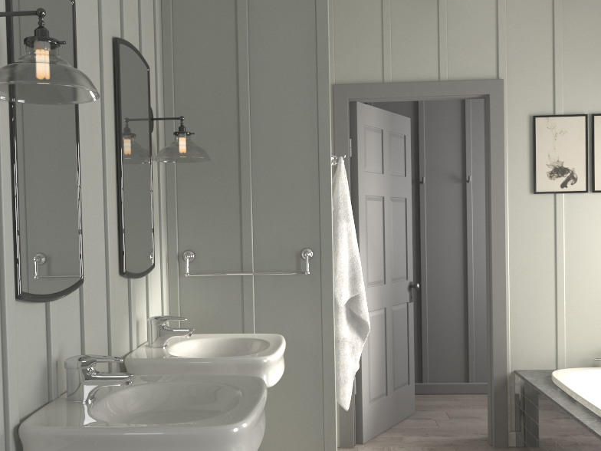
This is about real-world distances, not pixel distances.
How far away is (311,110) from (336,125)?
101 centimetres

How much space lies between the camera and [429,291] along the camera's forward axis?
17.7 feet

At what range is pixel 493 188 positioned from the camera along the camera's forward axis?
4047 millimetres

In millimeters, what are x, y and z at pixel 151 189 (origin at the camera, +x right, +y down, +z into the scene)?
(-612, -149, 2778)

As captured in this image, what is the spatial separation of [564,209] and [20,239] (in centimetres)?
333

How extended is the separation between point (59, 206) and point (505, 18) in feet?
10.3

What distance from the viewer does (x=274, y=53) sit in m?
3.10

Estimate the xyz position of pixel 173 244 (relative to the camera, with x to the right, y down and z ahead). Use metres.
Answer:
(-0.58, 0.09, 3.10)

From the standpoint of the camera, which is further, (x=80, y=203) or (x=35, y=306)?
(x=80, y=203)

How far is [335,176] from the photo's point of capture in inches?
129

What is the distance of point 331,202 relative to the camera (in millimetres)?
3081

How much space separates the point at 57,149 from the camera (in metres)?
1.82

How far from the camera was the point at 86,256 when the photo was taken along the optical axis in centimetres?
202

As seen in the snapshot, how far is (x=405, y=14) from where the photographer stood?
4095mm

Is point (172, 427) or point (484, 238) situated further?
point (484, 238)

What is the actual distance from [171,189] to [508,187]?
6.79ft

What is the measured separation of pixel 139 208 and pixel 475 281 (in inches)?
136

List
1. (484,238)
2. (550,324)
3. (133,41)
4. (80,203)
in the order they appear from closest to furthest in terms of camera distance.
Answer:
(80,203) → (133,41) → (550,324) → (484,238)

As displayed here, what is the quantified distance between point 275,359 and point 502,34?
2.66m

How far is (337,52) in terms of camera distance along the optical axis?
4111 millimetres

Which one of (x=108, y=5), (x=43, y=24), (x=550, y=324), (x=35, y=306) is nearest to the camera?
(x=43, y=24)

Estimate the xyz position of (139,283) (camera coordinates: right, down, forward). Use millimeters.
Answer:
(-628, 226, 2634)

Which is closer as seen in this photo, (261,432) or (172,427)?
(172,427)
